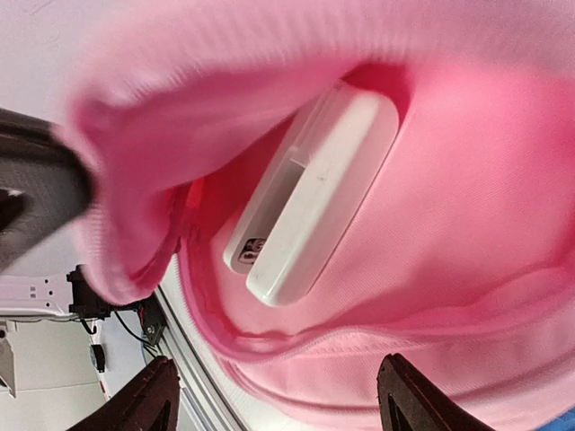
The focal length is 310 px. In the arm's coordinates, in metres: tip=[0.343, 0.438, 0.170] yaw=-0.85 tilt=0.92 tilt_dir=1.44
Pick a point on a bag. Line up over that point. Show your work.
Bag: at (447, 273)
Going straight down, the gripper lands at: (379, 331)
Offset right in the picture ≈ 0.036 m
Offset up in the picture ≈ 0.029 m
Picture right, in the arm's axes = (cos(yaw), sin(yaw)) = (cos(-0.85), sin(-0.85)) = (0.660, -0.751)
Picture up, in the arm's axes = (-sin(yaw), cos(yaw)) = (0.751, 0.660)
Move = offset right × picture right + offset up × picture up = 0.036 × (0.660, -0.751) + 0.029 × (0.751, 0.660) = (0.046, -0.008) m
Target = tip + move = (0.343, 0.438) + (0.046, -0.008) = (0.389, 0.430) m
Distance to move = √(0.046² + (-0.008)²) = 0.047 m
Already lined up (within 0.02 m)? 0.047 ≥ 0.02, so no
